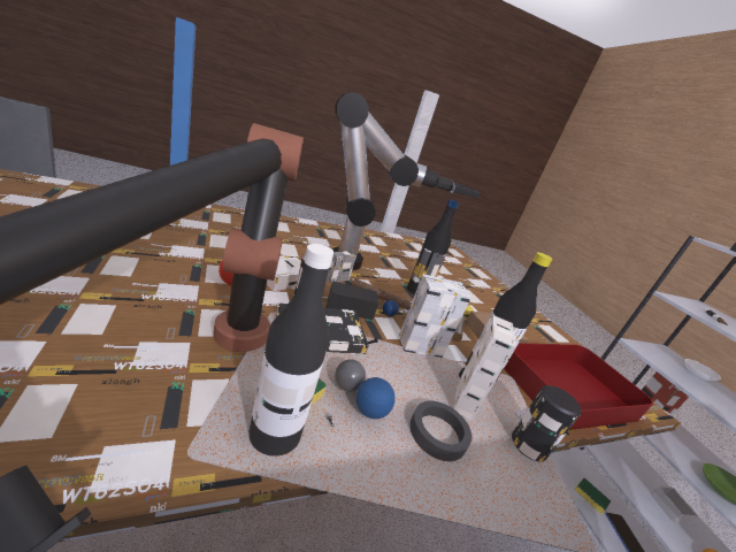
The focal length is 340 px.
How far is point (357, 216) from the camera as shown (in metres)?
1.013

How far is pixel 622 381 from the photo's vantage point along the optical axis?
858 mm

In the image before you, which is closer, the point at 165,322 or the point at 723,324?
the point at 165,322

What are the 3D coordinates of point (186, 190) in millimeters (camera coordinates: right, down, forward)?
(-209, -99, 394)

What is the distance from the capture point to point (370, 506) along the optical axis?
1148 millimetres

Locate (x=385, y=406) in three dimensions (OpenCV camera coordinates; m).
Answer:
(0.029, 0.210, 0.549)

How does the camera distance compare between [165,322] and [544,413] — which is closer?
[544,413]

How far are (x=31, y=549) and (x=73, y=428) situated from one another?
306 mm

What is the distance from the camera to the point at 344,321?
0.773 meters

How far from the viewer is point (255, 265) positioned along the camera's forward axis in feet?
1.850

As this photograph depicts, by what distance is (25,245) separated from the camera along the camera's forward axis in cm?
26.2

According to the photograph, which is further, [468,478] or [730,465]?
[730,465]

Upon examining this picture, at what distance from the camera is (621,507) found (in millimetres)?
1425

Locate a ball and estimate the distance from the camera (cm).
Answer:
(375,398), 54.7 cm

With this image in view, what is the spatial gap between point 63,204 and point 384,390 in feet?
1.518

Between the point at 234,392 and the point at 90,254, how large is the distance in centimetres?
31.7

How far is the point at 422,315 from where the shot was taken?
0.738 metres

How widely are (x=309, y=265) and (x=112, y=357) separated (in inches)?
16.05

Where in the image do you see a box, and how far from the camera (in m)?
[340,267], 0.968 m
